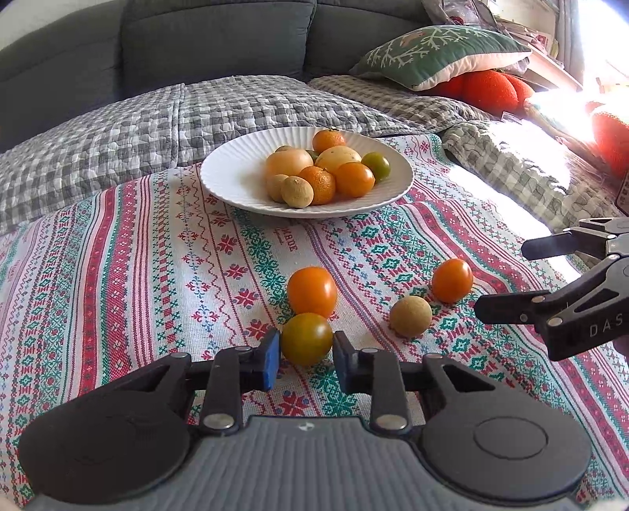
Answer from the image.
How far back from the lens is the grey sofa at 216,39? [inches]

Approx. 24.1 in.

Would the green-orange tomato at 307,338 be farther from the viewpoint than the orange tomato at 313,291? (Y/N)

N.

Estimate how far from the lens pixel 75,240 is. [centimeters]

Approx. 23.8 cm.

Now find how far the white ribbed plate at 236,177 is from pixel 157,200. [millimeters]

Approx. 94 mm.

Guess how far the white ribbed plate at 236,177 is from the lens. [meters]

Approx. 0.281 m.

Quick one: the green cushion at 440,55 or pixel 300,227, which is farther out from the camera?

The green cushion at 440,55.

